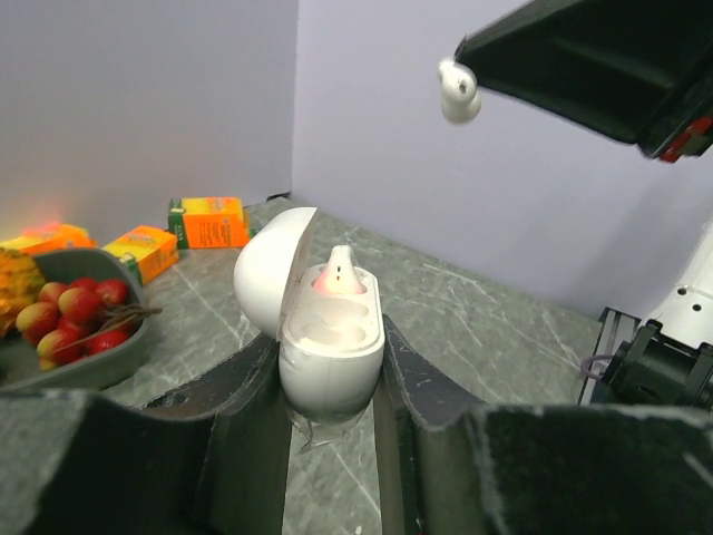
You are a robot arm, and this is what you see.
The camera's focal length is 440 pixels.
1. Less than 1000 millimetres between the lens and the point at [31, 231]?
yes
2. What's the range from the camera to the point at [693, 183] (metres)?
0.597
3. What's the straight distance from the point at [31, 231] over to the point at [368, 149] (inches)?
23.4
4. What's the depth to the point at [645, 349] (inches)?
16.4
